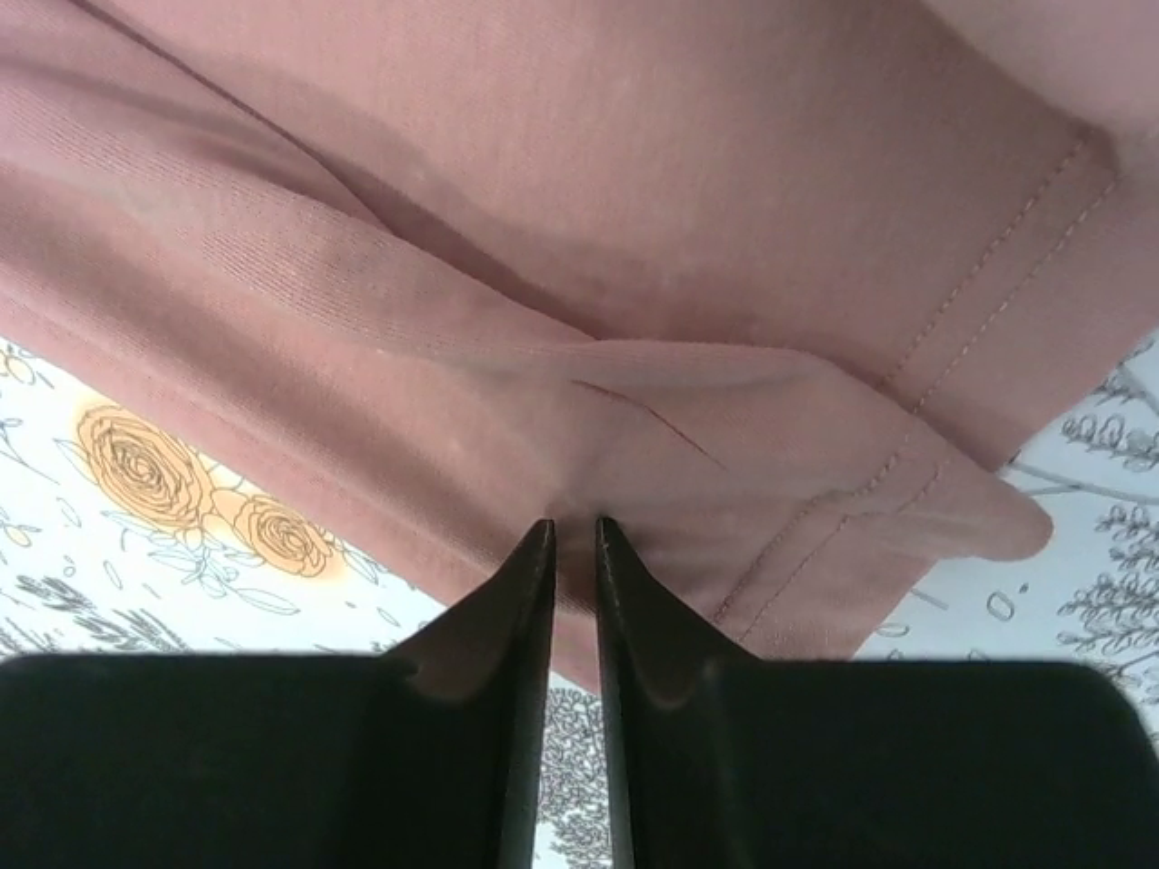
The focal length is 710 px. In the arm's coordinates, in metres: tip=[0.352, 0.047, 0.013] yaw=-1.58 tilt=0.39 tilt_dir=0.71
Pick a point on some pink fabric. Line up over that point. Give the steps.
Pink fabric: pixel (734, 276)
Going straight down, the gripper lands at: (577, 525)
Offset right in the picture ≈ 0.026 m
Offset up in the picture ≈ 0.056 m
Picture right, in the arm's axes = (cos(yaw), sin(yaw)) = (cos(-1.58), sin(-1.58)) = (-0.009, -1.000)
Picture up, in the arm's axes = (-sin(yaw), cos(yaw)) = (1.000, -0.009)
Move = offset right × picture right + offset up × picture up = 0.026 × (-0.009, -1.000) + 0.056 × (1.000, -0.009) = (0.056, -0.027) m
Goal = tip + move = (0.352, 0.047) + (0.056, -0.027) = (0.408, 0.020) m
Length of the move = √(0.056² + (-0.027)²) = 0.062 m
Already lined up (within 0.02 m)? 0.062 ≥ 0.02, so no
